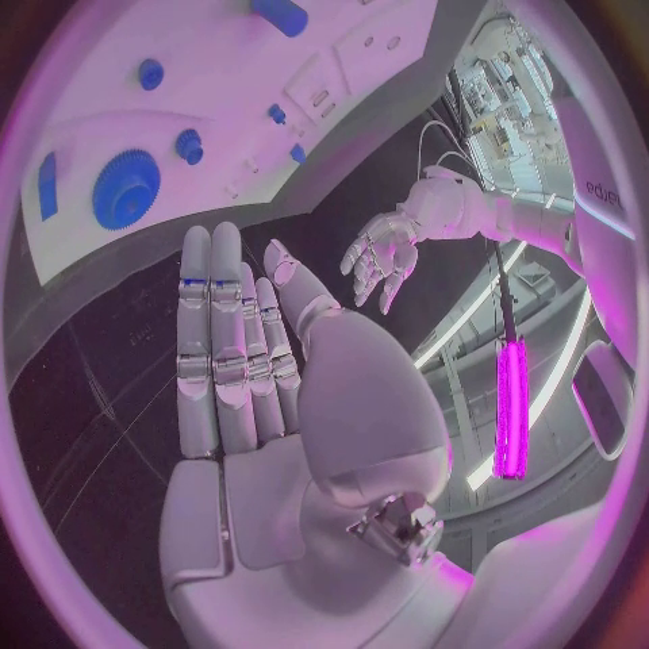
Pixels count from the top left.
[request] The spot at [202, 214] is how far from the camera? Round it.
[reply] 9 inches, roughly.
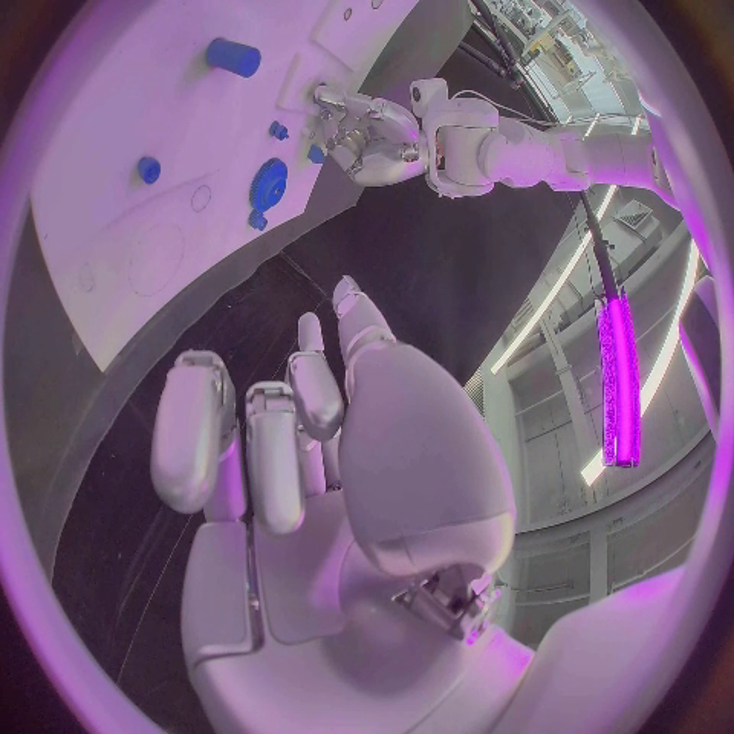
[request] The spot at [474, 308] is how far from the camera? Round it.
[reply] 42 inches, roughly.
